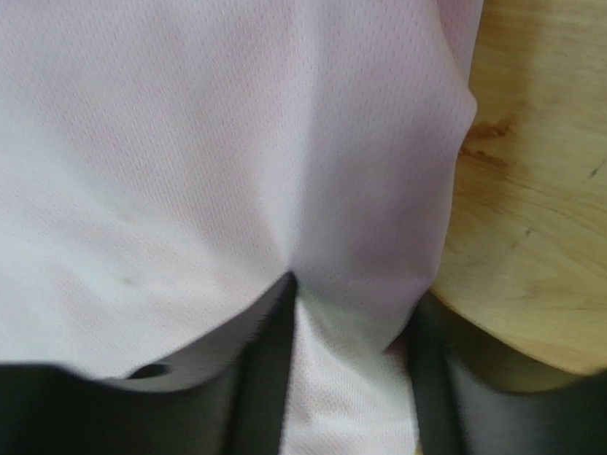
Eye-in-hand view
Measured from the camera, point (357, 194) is 119 millimetres away.
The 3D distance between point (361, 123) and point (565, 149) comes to 52 millimetres.
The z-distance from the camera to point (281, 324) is 115 millimetres.
